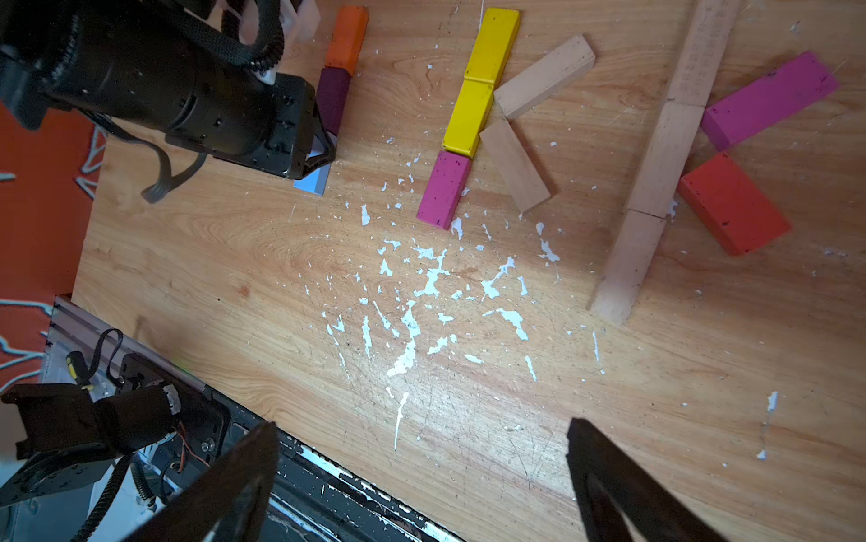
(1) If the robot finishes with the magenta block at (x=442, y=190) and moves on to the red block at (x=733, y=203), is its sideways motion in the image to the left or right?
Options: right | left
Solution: right
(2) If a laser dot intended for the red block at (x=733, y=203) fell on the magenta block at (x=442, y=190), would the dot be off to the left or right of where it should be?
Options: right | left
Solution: left
